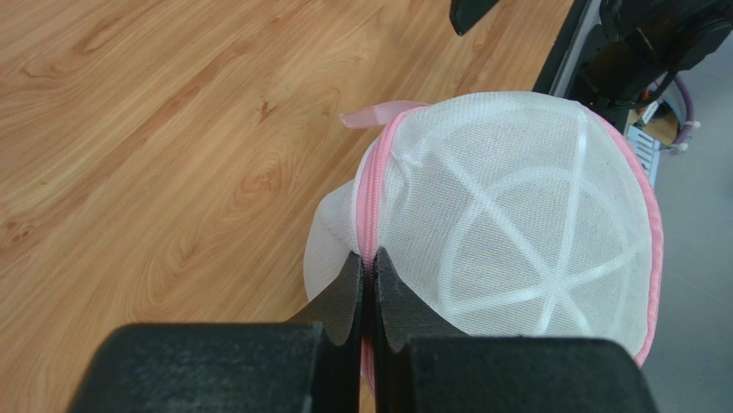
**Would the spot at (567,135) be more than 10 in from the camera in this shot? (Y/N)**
N

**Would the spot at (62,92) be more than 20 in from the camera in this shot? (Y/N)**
N

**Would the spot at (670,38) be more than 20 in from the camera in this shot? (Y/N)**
N

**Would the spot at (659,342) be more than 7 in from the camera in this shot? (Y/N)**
Y

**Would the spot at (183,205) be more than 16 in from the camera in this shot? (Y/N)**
N

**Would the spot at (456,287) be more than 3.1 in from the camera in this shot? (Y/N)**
Y

